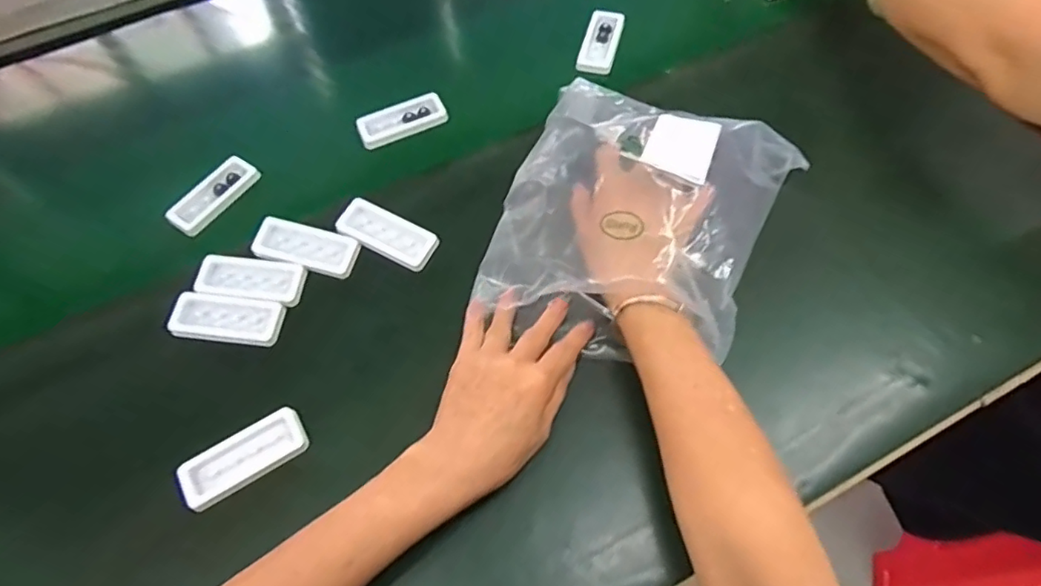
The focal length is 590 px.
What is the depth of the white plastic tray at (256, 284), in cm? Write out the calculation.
Opposite edges: (199, 269), (303, 287)
Real span ≈ 8.9 cm
Span in the image = √((303 - 199)² + (287 - 269)²) = 106 px
Distance from the camera = focal length · real span / span in the image = 590 · 8.9 / 106 = 49.5 cm
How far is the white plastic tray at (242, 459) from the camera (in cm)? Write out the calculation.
Opposite edges: (181, 493), (301, 423)
Real span ≈ 10.1 cm
Span in the image = √((301 - 181)² + (493 - 423)²) = 139 px
Distance from the camera = focal length · real span / span in the image = 590 · 10.1 / 139 = 42.9 cm
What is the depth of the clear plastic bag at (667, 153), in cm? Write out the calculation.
Opposite edges: (686, 112), (584, 354)
Real span ≈ 21.1 cm
Span in the image = √((686 - 584)² + (354 - 112)²) = 263 px
Distance from the camera = focal length · real span / span in the image = 590 · 21.1 / 263 = 47.3 cm
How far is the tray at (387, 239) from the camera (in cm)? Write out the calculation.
Opposite edges: (343, 212), (431, 256)
Real span ≈ 8.6 cm
Span in the image = √((431 - 343)² + (256 - 212)²) = 98 px
Distance from the camera = focal length · real span / span in the image = 590 · 8.6 / 98 = 51.8 cm
